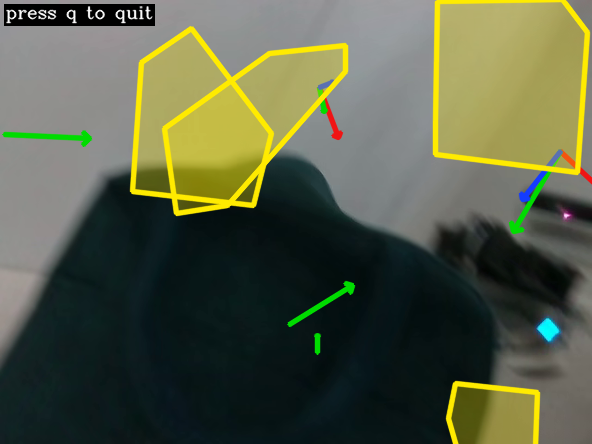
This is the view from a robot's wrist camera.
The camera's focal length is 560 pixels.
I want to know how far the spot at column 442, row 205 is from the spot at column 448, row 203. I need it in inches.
About 1.6 in
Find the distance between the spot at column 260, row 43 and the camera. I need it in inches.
About 25.4 in
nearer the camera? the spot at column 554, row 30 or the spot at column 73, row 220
The spot at column 73, row 220
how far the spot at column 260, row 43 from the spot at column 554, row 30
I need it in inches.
About 48.9 in
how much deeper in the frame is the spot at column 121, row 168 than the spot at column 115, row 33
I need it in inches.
About 3.3 in
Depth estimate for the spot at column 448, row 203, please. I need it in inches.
About 64.6 in
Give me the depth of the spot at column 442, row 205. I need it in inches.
About 63.3 in
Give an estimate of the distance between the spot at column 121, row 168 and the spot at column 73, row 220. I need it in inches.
About 2.8 in
